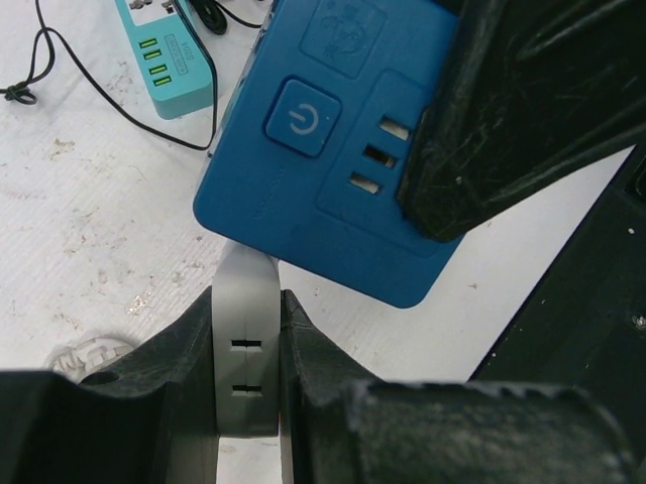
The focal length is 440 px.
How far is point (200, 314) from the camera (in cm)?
11.1
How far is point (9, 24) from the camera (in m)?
0.345
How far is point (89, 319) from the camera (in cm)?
31.8
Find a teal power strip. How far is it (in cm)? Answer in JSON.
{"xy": [173, 65], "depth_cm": 31.4}
